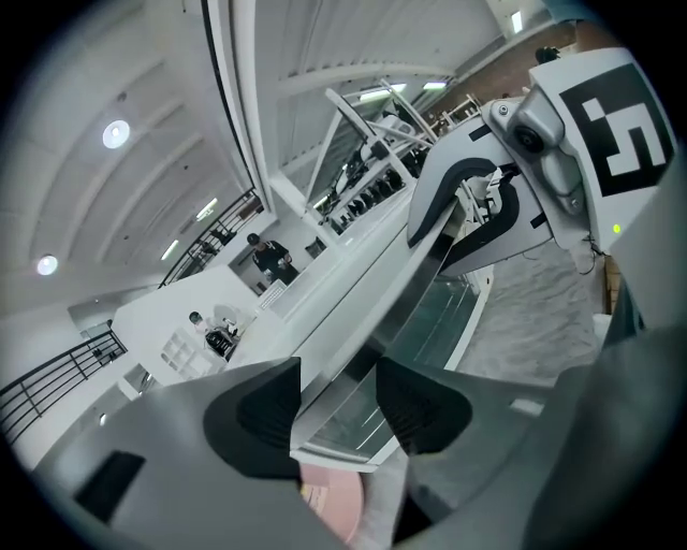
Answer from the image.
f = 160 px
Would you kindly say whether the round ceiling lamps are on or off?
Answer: They are on
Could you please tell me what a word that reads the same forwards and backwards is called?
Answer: A word that reads the same forwards and backwards is called a palindrome.
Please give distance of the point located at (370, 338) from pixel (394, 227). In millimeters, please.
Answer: around 115 mm
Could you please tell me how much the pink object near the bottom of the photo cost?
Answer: I'm sorry, but I can't tell its price from the photo.
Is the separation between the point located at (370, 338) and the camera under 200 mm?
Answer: yes
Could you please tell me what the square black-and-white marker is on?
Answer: The white robot gripper
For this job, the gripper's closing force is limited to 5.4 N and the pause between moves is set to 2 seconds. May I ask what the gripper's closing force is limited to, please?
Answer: The gripper's closing force is limited to 5.4 N.
